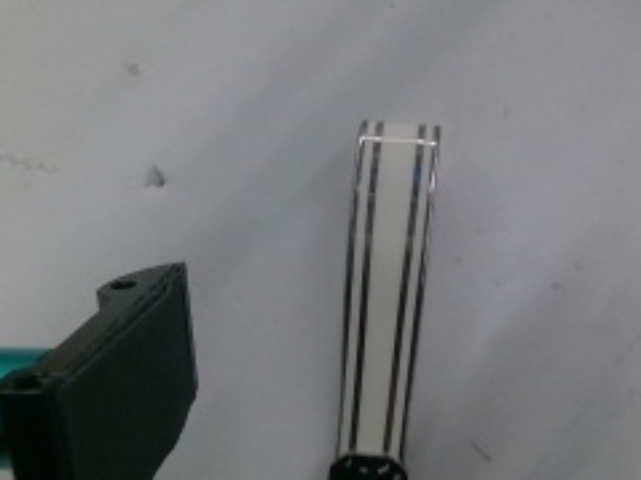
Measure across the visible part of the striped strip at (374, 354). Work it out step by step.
Real size ≈ 1.5 cm
Edge pixels: (341, 352), (413, 358)
Size in the image = √((413 - 341)² + (358 - 352)²) = 72 px
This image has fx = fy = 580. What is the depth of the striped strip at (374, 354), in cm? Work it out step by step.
Depth = focal length · real size / size in the image = 580 · 1.5 / 72 = 12.1 cm
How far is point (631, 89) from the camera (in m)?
0.146
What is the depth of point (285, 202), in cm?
14.3
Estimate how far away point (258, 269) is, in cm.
13.9
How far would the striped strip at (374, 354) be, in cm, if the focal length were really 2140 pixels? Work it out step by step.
Depth = focal length · real size / size in the image = 2140 · 1.5 / 72 = 44.6 cm
